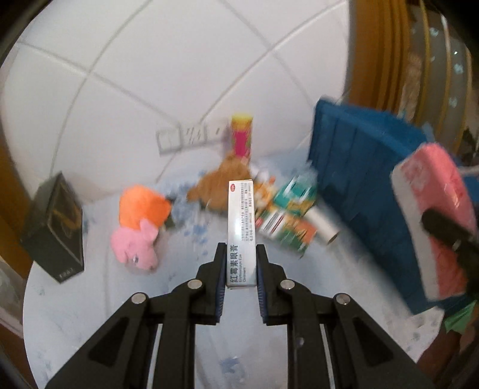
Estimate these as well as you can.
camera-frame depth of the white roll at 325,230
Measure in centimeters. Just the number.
39.9

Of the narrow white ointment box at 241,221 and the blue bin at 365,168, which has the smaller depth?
narrow white ointment box

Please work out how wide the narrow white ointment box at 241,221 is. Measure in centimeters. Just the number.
1.8

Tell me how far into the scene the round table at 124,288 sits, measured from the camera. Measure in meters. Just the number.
0.312

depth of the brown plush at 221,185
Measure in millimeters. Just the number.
432

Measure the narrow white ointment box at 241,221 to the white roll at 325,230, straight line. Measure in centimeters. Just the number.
34.6

